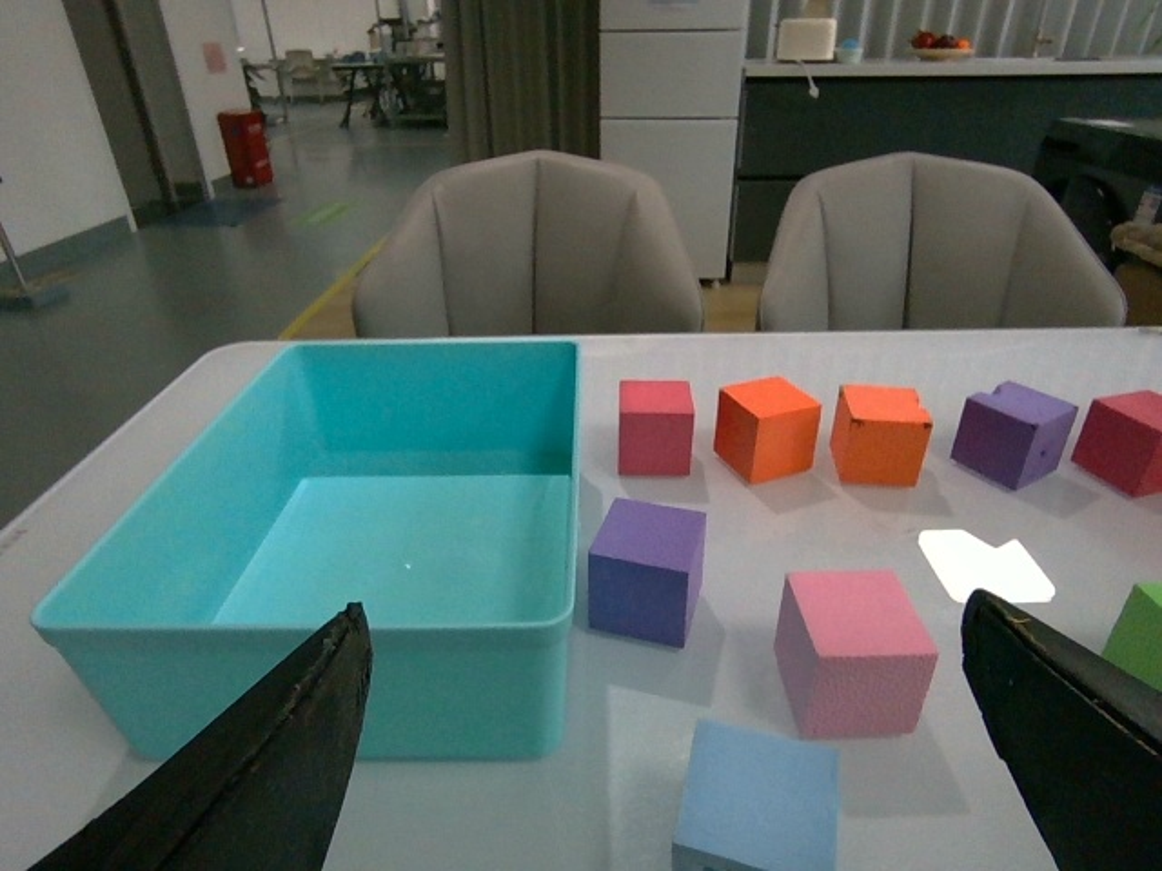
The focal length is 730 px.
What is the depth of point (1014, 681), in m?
0.088
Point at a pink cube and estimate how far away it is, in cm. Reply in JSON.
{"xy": [854, 650], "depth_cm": 34.6}
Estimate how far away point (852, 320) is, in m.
1.059
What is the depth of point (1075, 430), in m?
0.649
